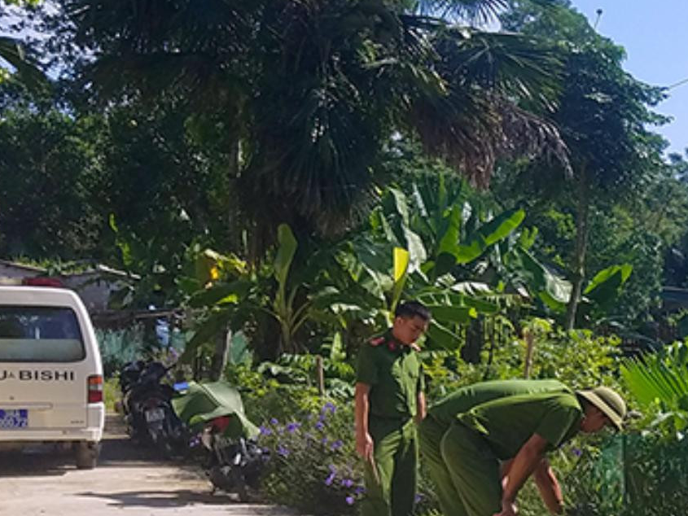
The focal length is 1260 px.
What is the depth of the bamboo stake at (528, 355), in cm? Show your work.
Edges: (530, 328), (528, 375)
True span ~ 33.5 cm
Span in the image = sqrt((530 - 528)**2 + (375 - 328)**2) = 47 px
Distance from the camera = focal length * true span / span in the image = 1260 * 33.5 / 47 = 898.1 cm
